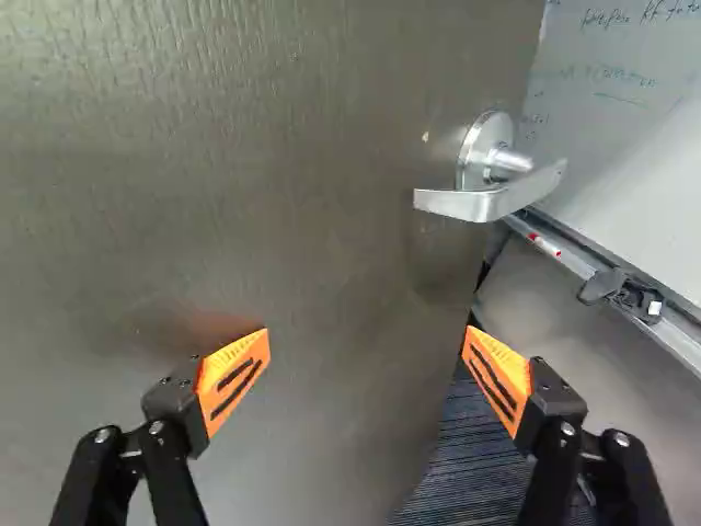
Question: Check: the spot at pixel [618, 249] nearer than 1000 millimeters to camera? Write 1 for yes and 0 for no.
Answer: 1

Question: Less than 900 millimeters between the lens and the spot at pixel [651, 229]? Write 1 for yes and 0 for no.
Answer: 1

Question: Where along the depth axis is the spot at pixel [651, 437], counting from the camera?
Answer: 641 millimeters

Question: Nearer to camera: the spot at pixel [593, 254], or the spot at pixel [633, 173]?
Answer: the spot at pixel [633, 173]

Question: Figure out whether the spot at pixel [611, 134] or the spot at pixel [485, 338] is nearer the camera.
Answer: the spot at pixel [485, 338]

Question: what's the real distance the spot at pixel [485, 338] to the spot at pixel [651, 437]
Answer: 915 millimeters

